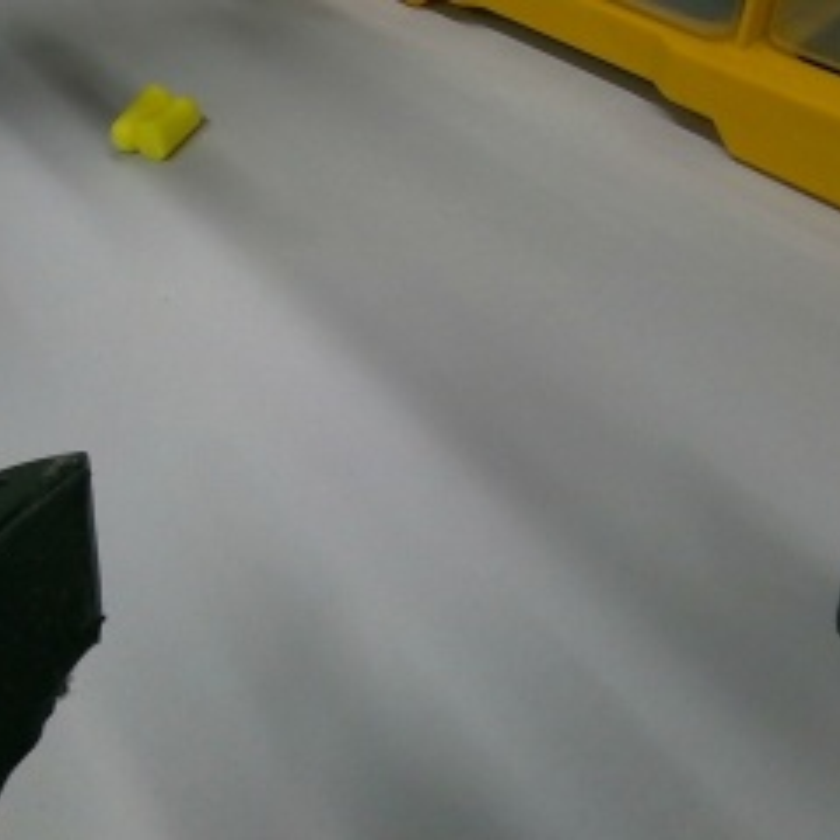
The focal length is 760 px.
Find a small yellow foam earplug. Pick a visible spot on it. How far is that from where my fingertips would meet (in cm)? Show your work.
Where the fingertips would meet: pixel (451, 464), depth ≈ 11.2 cm
Small yellow foam earplug: pixel (159, 120), depth ≈ 24.4 cm
Ahead = object depth - fingertip depth = 24.4 - 11.2 = 13.2 cm
Right of the fingertips ≈ -8.3 cm
Down from the fingertips ≈ -10.3 cm
Distance = sqrt(ahead^2 + right^2 + down^2) = sqrt(13.2^2 + (-8.3)^2 + (-10.3)^2) = 18.7 cm
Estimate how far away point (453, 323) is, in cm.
18.7
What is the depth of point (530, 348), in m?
0.180
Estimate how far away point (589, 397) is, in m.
0.169
